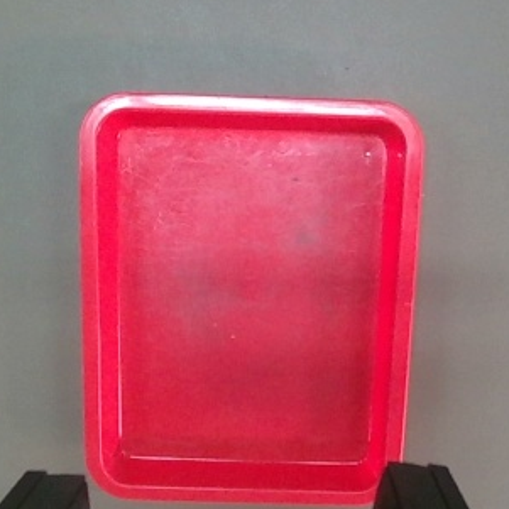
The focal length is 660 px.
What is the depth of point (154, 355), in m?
0.56
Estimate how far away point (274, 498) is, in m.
0.55
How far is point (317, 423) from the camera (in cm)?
56.8
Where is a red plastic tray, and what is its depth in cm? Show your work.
Position in the image: (249, 224)
Endpoints: (239, 499), (252, 99)
Size in pixels = √((252 - 239)² + (499 - 99)²) = 400 px
Physical size ≈ 32.8 cm
Distance from the camera = focal length · physical size / size in pixels = 660 · 32.8 / 400 = 54.1 cm
